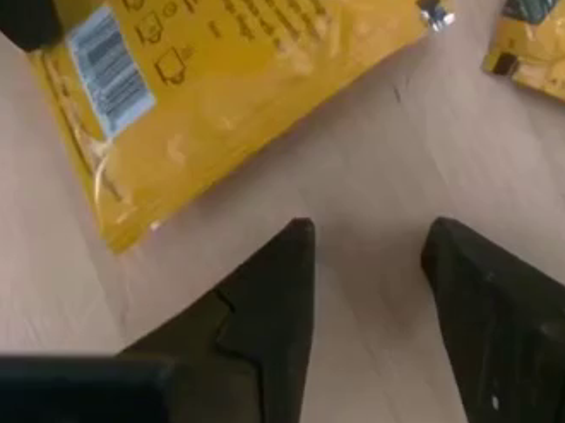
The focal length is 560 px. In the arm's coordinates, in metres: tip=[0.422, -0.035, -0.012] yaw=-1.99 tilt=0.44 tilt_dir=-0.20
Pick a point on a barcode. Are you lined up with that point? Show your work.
Barcode: pixel (122, 96)
Going straight down, the gripper lands at: (377, 257)
Gap right in the image ≈ -0.047 m
Gap up in the image ≈ 0.030 m
Image right, in the arm's axes = (cos(yaw), sin(yaw)) = (cos(-1.99), sin(-1.99)) = (-0.407, -0.913)
Image up, in the arm's axes = (-sin(yaw), cos(yaw)) = (0.913, -0.407)
Move = gap right * image right + gap up * image up = -0.047 * (-0.407, -0.913) + 0.030 * (0.913, -0.407) = (0.047, 0.031) m
Target = tip + move = (0.422, -0.035) + (0.047, 0.031) = (0.469, -0.004) m
Length of the move = sqrt(0.047^2 + 0.031^2) = 0.056 m
Lined up (within 0.02 m)? 0.056 >= 0.02, so no
